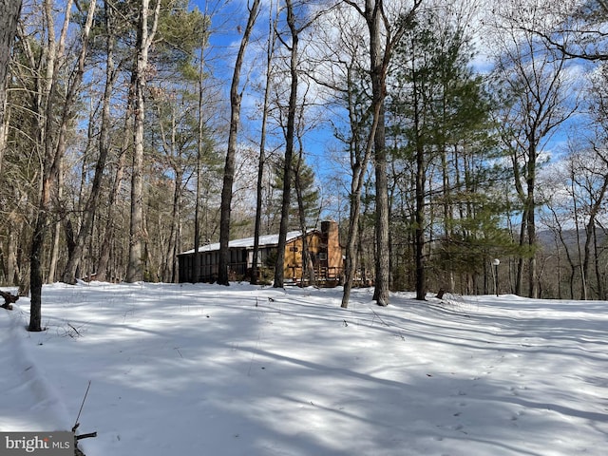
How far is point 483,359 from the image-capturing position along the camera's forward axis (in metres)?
5.31

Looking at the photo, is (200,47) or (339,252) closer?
(200,47)

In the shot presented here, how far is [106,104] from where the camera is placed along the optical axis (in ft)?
42.3

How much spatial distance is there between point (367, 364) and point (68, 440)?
3.19 m

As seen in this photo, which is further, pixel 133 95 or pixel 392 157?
pixel 133 95

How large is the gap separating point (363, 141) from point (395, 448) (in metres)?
9.37

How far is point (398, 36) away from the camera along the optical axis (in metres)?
8.79

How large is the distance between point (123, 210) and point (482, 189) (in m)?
20.2

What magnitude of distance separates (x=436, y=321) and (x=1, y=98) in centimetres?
768

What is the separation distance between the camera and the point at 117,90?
13.7 meters

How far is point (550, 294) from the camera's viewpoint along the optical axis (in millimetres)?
40406

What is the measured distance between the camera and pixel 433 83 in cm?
1050

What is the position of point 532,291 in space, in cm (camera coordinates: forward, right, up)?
(1948, 1115, -308)

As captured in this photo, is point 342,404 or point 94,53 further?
point 94,53

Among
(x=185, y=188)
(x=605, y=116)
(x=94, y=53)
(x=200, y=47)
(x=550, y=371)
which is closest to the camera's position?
(x=550, y=371)

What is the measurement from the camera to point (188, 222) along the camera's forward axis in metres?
35.3

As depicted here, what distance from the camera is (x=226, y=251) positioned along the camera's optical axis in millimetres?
12297

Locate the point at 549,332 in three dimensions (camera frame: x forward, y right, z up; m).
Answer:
(7.55, 4.65, -1.97)

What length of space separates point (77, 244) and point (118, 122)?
5.60 m

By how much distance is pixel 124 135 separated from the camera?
15.1 meters

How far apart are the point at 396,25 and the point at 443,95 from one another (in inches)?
84.9

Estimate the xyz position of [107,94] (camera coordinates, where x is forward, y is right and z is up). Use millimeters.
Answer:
(12852, -6316, 4297)

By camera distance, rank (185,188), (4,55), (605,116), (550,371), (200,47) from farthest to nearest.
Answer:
(185,188) > (200,47) > (605,116) > (550,371) > (4,55)
